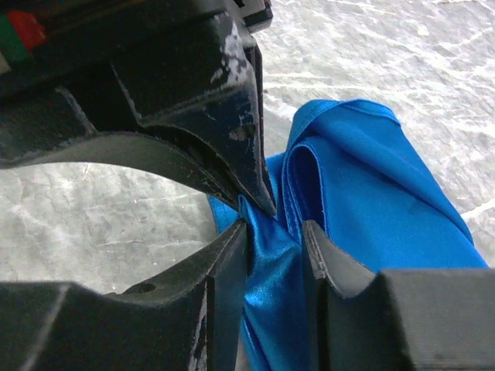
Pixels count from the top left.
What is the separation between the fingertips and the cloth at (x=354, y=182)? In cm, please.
5.8 cm
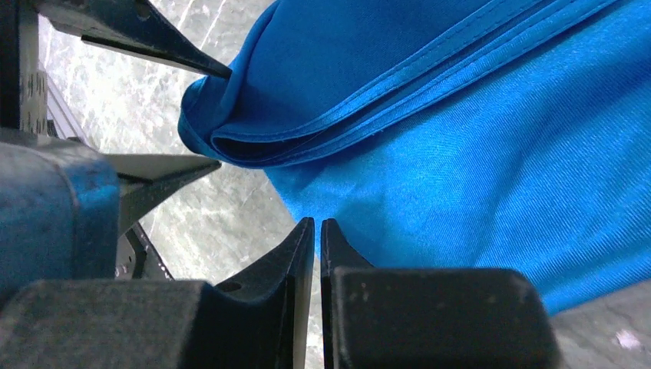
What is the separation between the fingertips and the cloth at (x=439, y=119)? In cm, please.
6.7 cm
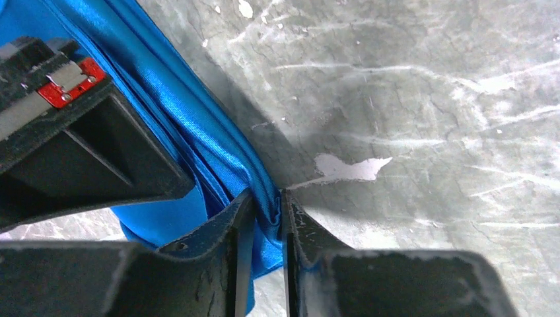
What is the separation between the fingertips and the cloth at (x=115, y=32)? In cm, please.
11.6 cm
